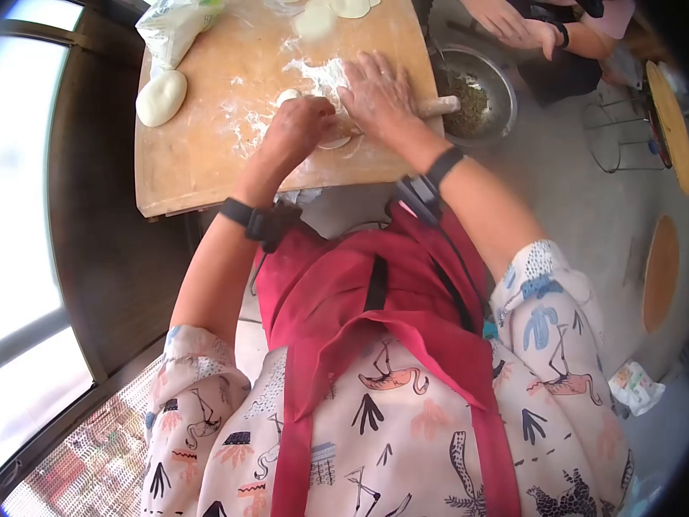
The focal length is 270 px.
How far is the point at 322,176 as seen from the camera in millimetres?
394

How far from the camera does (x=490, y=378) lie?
18.5 cm

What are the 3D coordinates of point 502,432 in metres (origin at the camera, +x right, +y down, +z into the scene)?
(0.111, 0.117, 0.127)

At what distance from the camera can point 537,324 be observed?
0.171 metres

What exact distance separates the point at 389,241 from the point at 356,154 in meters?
0.173

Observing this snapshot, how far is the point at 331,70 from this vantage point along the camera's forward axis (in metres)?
0.354

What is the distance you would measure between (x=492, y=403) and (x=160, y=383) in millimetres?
278

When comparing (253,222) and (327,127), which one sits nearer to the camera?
(253,222)

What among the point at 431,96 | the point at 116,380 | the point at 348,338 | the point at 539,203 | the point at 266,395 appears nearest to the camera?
the point at 266,395

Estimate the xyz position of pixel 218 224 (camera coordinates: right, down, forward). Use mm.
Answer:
(-135, -37, 262)

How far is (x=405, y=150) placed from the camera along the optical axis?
0.294m

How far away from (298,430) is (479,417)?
0.131 meters

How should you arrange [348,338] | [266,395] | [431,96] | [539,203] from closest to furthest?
[266,395]
[348,338]
[431,96]
[539,203]

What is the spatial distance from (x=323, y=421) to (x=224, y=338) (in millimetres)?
167

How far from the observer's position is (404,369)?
20.1 cm

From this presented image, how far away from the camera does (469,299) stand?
1.246 feet

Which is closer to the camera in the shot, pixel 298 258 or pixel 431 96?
pixel 431 96

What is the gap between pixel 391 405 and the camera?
178mm

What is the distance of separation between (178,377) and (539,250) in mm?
344

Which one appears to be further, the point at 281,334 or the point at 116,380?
the point at 116,380

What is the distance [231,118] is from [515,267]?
46.7cm

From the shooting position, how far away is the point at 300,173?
392mm

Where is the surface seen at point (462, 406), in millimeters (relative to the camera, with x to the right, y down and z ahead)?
(90, 109, 161)
